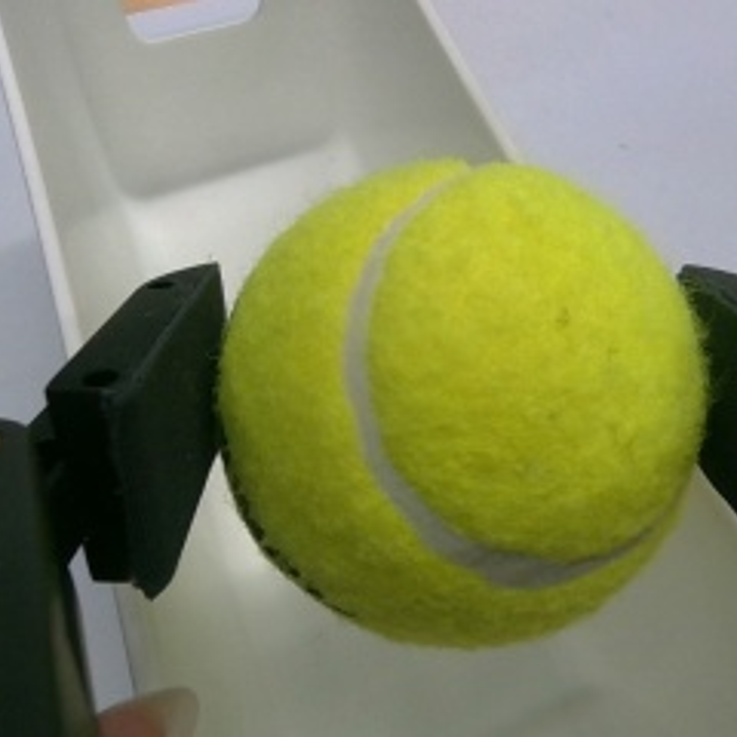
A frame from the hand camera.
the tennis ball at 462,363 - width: 5 cm
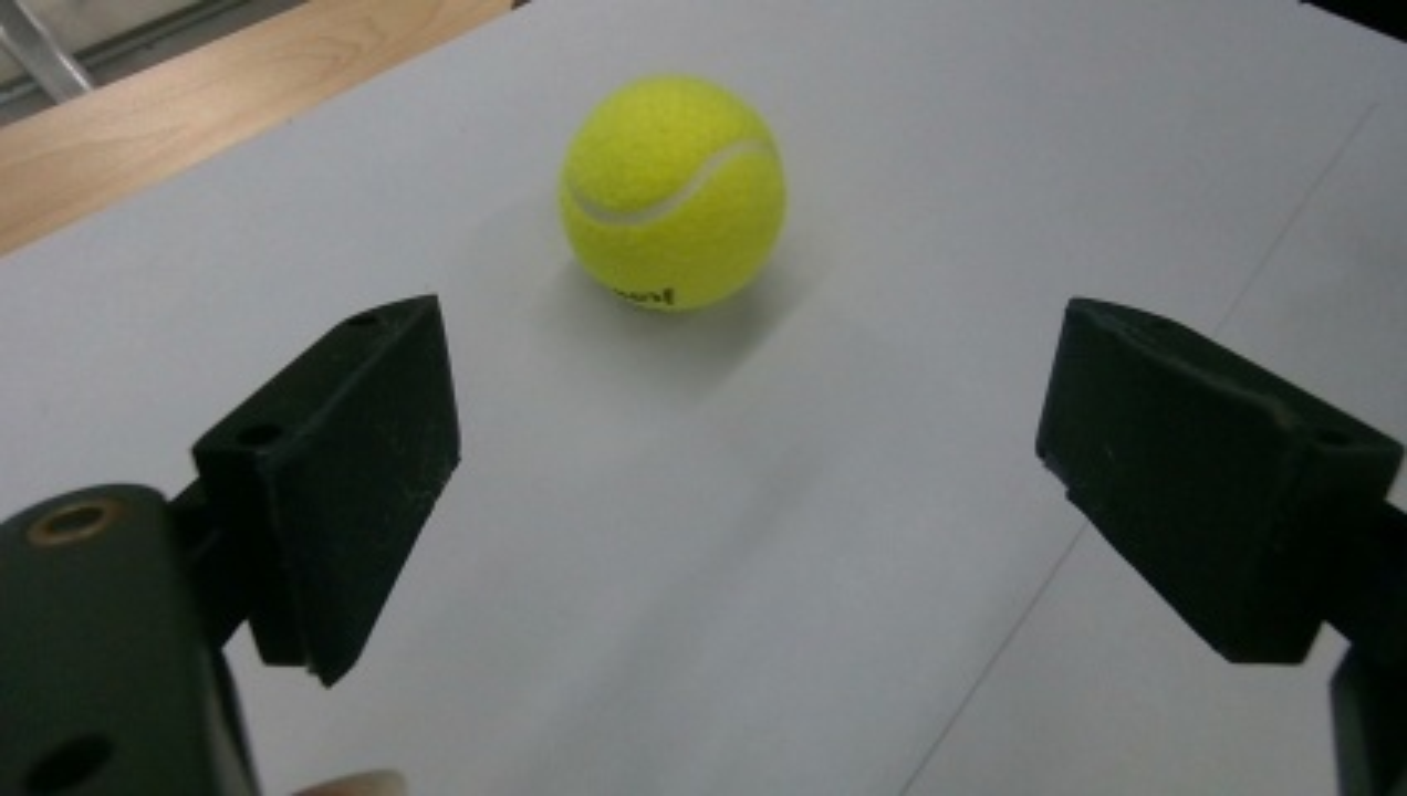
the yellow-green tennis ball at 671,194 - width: 6 cm
